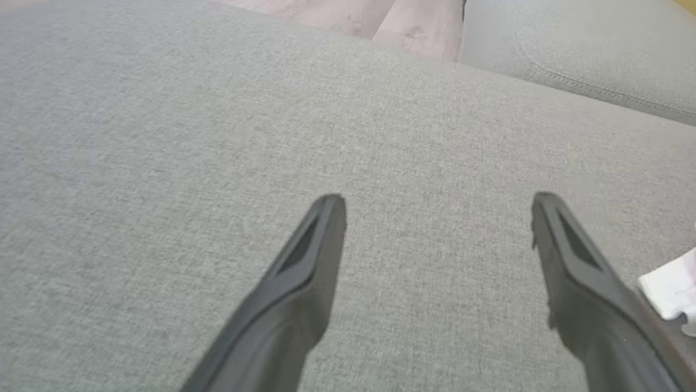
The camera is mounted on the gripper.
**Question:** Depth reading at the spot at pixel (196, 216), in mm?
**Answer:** 219 millimetres

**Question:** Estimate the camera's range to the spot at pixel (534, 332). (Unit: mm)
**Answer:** 187 millimetres

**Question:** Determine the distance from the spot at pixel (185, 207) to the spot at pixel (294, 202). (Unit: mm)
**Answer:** 46 millimetres

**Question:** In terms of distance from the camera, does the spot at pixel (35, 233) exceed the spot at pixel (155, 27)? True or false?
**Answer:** false

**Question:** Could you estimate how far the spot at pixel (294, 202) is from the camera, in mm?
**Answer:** 231 millimetres

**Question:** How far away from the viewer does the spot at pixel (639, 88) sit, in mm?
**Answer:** 556 millimetres

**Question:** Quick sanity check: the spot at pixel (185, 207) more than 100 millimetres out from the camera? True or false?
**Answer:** true

